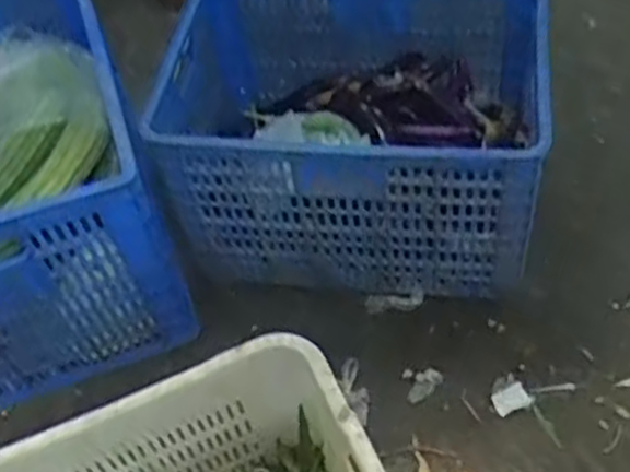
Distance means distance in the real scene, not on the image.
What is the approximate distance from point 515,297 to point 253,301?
0.467m

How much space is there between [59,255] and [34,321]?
149 mm

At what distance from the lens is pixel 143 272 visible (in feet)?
4.056

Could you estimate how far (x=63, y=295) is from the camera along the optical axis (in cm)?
120.8

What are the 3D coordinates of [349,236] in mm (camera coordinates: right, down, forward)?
(57, 1, 1318)

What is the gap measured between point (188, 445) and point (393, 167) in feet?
1.587

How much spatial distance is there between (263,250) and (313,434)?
0.352m

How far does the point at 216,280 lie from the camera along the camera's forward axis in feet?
4.699

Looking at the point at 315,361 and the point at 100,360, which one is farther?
the point at 100,360

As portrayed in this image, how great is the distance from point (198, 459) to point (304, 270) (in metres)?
0.399

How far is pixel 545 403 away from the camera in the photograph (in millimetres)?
1225

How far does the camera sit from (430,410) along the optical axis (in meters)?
1.269

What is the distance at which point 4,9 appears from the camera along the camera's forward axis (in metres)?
1.485

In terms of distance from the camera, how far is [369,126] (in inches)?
55.38

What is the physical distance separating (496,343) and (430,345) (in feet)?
0.371

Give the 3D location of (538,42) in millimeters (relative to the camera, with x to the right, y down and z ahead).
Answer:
(374, -324, 1326)

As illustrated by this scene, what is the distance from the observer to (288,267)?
1.393 metres

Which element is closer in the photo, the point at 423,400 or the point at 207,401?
the point at 207,401

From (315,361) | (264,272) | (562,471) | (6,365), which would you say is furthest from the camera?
(264,272)

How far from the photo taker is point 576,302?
1399 mm

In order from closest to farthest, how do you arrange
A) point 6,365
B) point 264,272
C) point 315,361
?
1. point 315,361
2. point 6,365
3. point 264,272

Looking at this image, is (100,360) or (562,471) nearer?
(562,471)

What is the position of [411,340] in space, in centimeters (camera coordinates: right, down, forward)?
(17.0, 18.4, 139.6)
